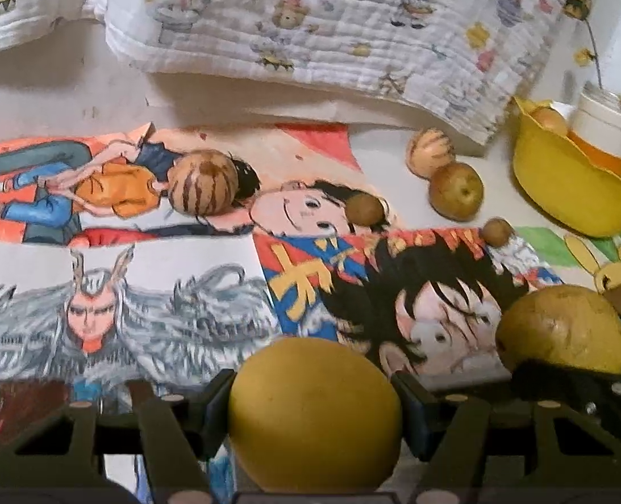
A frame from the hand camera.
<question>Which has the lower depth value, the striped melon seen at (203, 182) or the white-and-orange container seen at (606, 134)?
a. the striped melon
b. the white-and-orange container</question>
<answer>a. the striped melon</answer>
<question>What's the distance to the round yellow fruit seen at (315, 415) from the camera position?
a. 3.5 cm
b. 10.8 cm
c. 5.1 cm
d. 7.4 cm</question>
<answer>b. 10.8 cm</answer>
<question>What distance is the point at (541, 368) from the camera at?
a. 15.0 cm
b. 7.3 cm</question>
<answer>a. 15.0 cm</answer>
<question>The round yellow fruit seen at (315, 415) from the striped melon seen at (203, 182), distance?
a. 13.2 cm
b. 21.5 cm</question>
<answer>b. 21.5 cm</answer>
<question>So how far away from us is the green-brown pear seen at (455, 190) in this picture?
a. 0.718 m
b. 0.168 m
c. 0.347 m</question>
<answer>c. 0.347 m</answer>
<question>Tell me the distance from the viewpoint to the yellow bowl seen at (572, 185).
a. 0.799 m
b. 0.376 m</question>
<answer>b. 0.376 m</answer>
